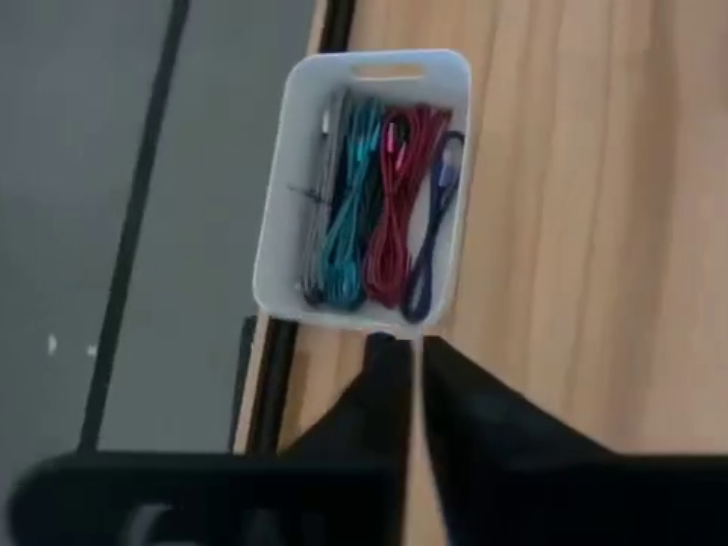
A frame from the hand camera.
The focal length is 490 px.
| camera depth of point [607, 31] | 37.7 cm |
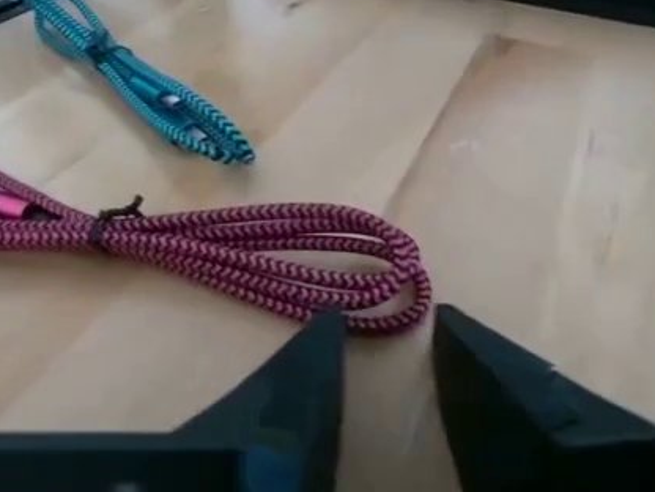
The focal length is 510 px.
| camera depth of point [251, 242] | 11.7 cm |
